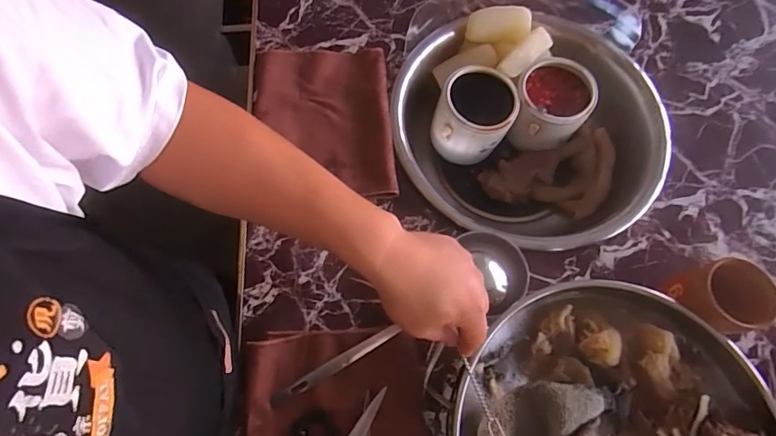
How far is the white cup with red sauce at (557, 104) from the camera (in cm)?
79.3
